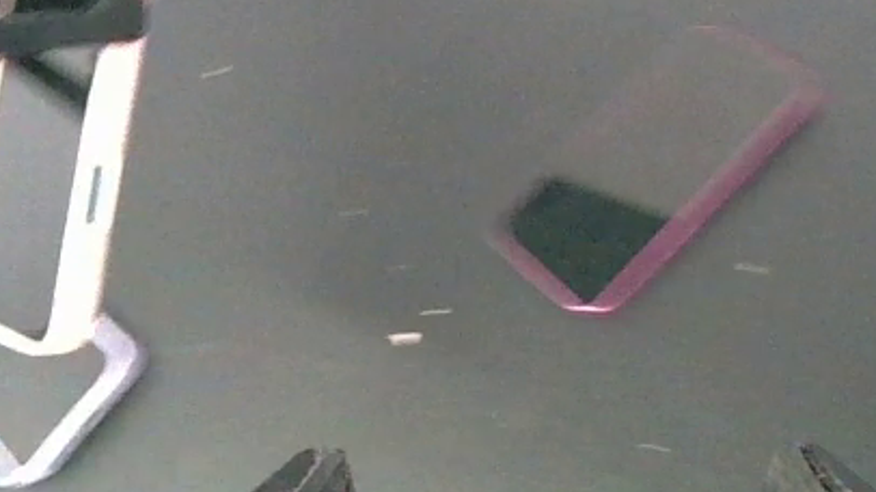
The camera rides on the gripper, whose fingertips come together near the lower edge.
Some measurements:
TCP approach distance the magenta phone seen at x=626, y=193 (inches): 10.6
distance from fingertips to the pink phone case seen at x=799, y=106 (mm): 317
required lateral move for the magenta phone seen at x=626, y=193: right
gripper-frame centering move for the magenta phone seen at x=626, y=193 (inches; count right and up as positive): [1.3, -3.6]
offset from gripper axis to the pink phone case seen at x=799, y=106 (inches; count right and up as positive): [4.4, -2.3]
